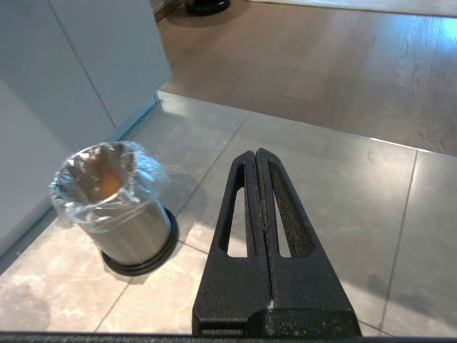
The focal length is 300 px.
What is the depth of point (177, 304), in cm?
75.6
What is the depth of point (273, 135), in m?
1.09
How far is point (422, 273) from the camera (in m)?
0.72
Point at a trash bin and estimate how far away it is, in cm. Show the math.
Location: (108, 182)
Opposite edges: (74, 154), (171, 252)
Size in the image = sqrt((171 - 74)^2 + (252 - 154)^2) = 138 px
Real size ≈ 35.6 cm
Distance from the camera = focal length * real size / size in the image = 300 * 35.6 / 138 = 77.4 cm
